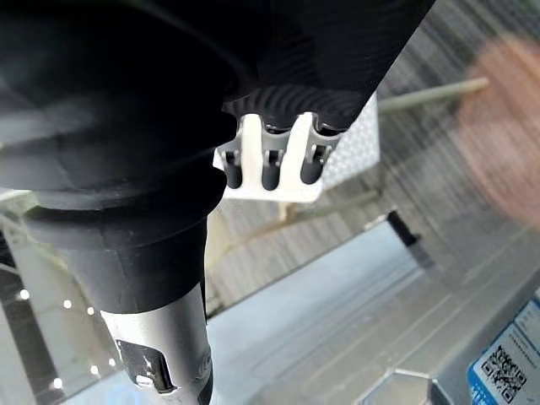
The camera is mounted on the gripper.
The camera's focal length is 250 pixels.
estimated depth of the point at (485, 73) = 54.8 centimetres
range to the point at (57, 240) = 4.8 centimetres
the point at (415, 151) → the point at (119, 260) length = 88.5 centimetres
